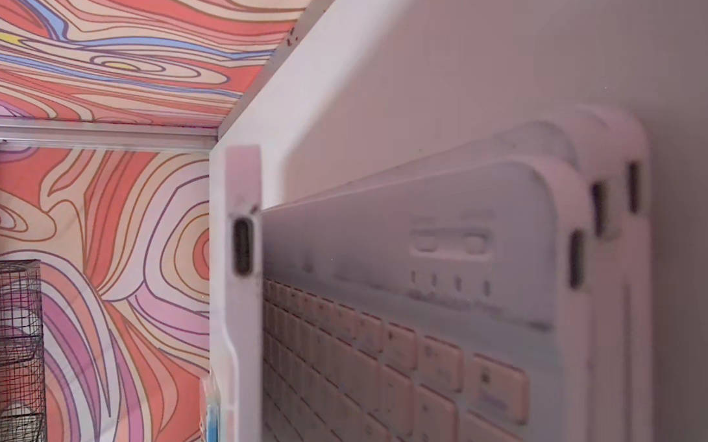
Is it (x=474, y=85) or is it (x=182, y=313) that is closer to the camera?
(x=474, y=85)

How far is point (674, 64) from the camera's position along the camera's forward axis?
102 mm

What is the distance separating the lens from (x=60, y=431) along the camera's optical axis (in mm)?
625

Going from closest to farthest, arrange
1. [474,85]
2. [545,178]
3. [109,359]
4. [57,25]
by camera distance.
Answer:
[545,178] < [474,85] < [57,25] < [109,359]

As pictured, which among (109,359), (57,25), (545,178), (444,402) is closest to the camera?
(545,178)

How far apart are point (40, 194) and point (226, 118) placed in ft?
1.093

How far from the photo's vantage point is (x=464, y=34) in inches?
6.16

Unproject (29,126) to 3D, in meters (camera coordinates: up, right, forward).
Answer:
(0.143, -0.504, 0.592)

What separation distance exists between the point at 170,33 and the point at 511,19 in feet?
1.057

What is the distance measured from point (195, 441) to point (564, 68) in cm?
80.1

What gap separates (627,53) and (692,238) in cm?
3.8

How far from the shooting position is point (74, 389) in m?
0.636

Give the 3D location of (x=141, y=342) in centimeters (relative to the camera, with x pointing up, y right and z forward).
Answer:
(-19.8, -37.1, 68.7)

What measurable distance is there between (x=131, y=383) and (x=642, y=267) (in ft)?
2.527

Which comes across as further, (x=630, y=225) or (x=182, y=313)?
(x=182, y=313)

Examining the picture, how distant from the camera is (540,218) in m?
0.087

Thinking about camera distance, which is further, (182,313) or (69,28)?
(182,313)

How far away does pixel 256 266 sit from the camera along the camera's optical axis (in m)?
0.071

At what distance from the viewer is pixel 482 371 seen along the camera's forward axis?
3.86 inches

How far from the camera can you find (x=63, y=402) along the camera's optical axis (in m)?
0.628

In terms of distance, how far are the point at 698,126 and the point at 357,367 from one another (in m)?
0.099

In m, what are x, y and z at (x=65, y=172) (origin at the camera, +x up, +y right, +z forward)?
(0.078, -0.473, 0.636)

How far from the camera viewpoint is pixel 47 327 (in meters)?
0.618
